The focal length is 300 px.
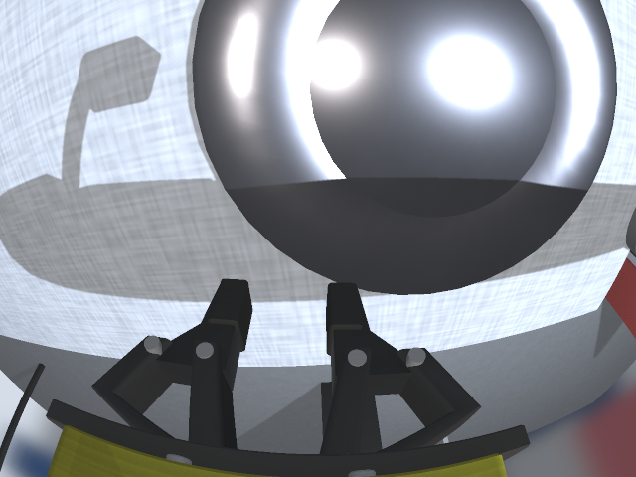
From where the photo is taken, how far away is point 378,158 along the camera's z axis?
15.7 cm

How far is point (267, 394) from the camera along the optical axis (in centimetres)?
166.0

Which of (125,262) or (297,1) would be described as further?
(125,262)

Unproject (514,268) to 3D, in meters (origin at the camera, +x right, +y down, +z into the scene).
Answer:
(0.163, 0.025, 0.211)

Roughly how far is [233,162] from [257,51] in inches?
2.25

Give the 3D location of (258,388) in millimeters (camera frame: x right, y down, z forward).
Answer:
(-353, 892, 1615)

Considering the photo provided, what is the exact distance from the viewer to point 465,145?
15.2cm

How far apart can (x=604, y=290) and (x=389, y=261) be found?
0.313 m

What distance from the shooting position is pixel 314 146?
5.94 inches

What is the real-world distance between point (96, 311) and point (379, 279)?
0.860ft

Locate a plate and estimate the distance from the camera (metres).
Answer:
[405,129], 0.147 metres

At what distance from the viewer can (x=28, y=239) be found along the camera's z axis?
0.183m

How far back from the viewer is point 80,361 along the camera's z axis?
1.576m

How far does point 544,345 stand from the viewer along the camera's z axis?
1567mm

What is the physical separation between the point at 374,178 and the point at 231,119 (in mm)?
83

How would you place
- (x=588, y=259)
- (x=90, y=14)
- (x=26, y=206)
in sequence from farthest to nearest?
1. (x=588, y=259)
2. (x=26, y=206)
3. (x=90, y=14)

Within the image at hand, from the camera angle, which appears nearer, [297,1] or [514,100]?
[297,1]

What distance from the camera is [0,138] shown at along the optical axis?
130 millimetres
